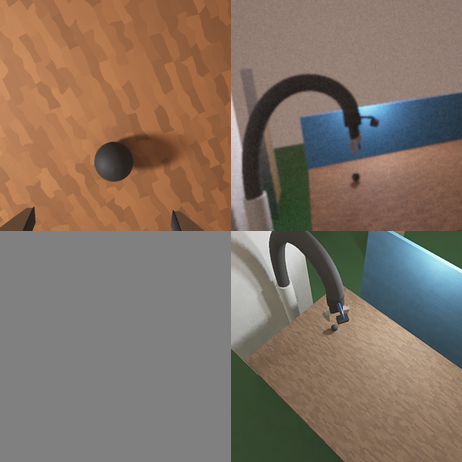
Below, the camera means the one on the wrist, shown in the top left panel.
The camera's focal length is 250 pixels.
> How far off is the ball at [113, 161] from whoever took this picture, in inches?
8.6
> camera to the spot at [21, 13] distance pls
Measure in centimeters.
21.7
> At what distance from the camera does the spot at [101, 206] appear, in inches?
10.6
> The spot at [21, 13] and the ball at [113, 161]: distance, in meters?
0.152
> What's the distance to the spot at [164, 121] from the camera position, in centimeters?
24.5
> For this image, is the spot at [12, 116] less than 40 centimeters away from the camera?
Yep.
